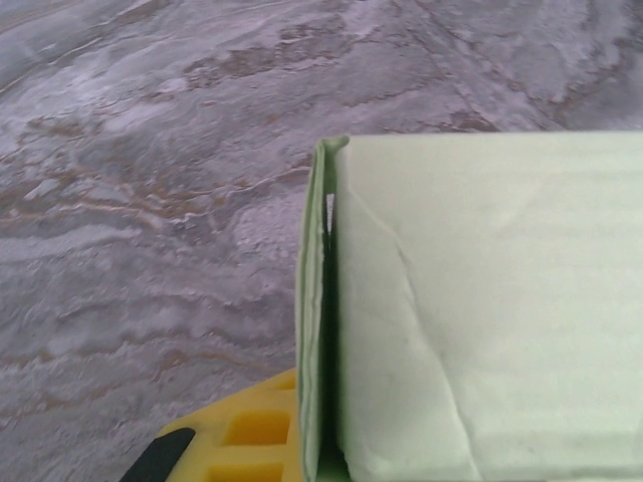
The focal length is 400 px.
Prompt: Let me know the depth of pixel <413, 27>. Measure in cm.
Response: 28.0 centimeters

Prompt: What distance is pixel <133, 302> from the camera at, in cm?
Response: 17.1 centimeters

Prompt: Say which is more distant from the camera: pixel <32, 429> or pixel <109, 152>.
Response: pixel <109, 152>

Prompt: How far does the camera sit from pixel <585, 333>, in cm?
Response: 5.4 centimeters

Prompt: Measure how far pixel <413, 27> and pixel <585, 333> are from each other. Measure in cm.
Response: 28.2 centimeters

